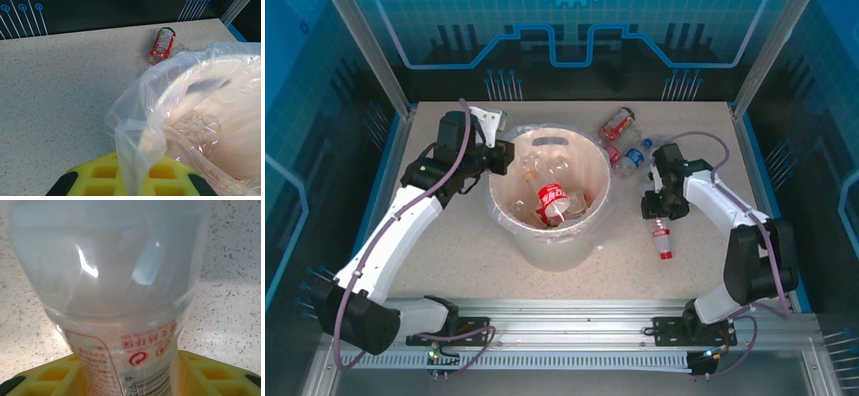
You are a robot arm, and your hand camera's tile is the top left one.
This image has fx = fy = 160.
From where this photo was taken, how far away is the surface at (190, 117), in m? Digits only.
0.197
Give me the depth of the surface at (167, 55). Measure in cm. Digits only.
46.9
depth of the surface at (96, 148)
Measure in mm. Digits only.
358
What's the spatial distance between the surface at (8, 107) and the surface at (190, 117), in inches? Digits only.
15.3
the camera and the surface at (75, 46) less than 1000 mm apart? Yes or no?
yes
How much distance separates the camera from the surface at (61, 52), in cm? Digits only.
46.1
